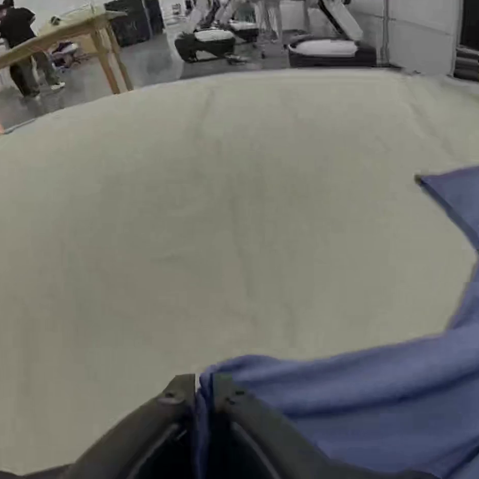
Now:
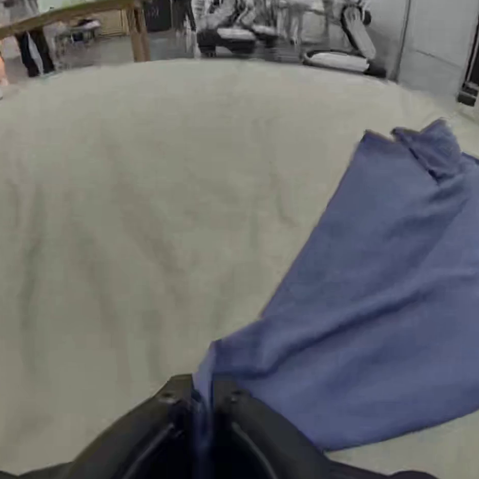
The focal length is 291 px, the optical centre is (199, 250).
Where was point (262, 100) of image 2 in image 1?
[236, 146]
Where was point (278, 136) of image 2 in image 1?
[254, 217]
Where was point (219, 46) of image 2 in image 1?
[199, 51]
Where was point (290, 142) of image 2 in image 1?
[269, 227]
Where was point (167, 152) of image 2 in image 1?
[113, 275]
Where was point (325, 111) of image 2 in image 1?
[314, 148]
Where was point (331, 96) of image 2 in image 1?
[321, 116]
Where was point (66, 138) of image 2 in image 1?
[12, 248]
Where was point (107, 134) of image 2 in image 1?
[52, 242]
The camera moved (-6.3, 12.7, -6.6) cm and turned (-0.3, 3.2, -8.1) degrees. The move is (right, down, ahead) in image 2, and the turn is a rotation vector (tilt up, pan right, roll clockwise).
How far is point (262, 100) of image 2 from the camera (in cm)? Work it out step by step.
In image 1: (236, 146)
Lens distortion: too large to triangulate
Depth by eye ~ 48.6 cm
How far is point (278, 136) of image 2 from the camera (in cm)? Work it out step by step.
In image 1: (254, 217)
Lens distortion: too large to triangulate
Depth by eye ~ 36.8 cm
